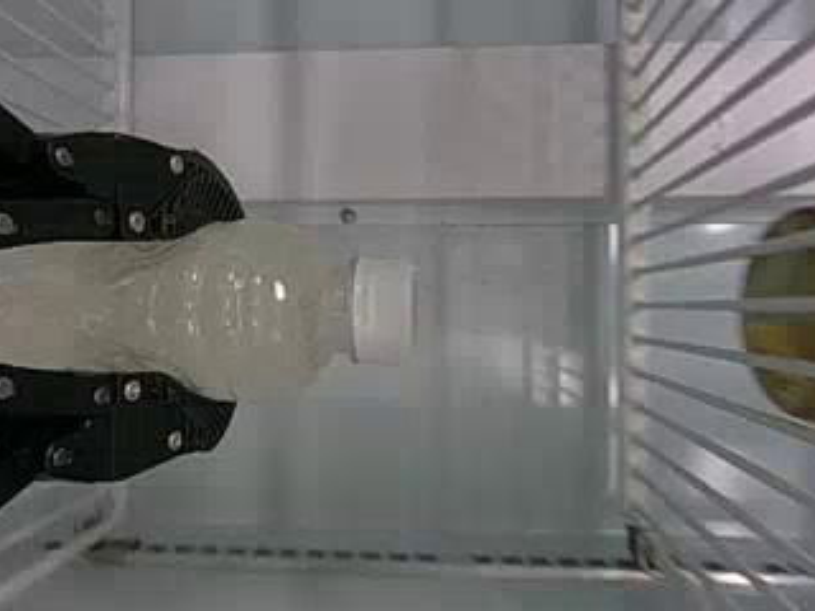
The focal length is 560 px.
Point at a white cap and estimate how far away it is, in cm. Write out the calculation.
Pixel: (380, 276)
Opposite edges: (383, 260), (383, 362)
Apparent size = 362 - 260 = 102 px
Real size: about 2.8 cm
Depth = focal length * real size / apparent size = 560 * 2.8 / 102 = 15.4 cm
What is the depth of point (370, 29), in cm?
32.3
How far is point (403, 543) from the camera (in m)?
0.294
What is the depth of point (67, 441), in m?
0.126
